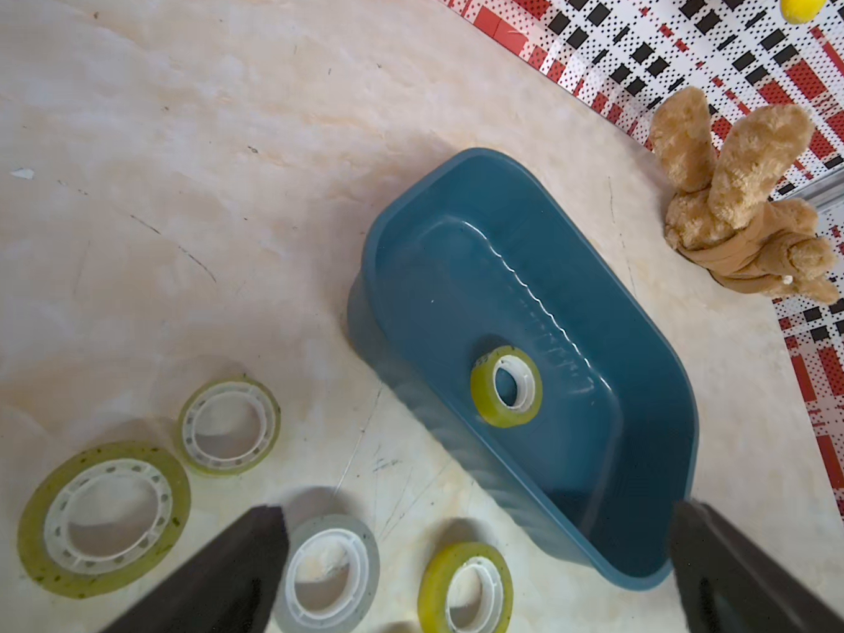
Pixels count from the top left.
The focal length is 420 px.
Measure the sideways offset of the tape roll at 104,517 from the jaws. 14.4 centimetres to the left
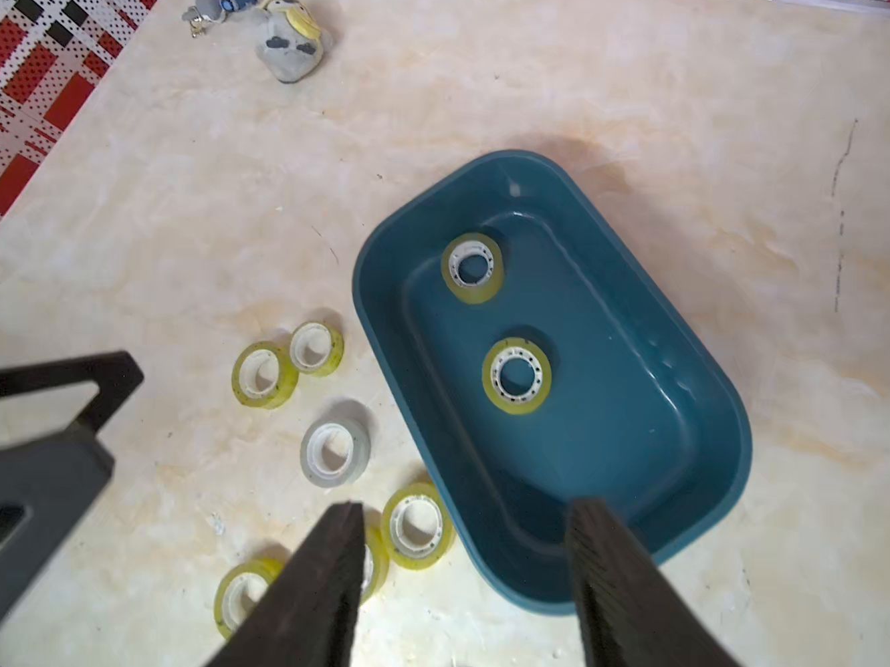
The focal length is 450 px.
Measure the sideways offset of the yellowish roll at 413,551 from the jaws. 3.0 centimetres to the left
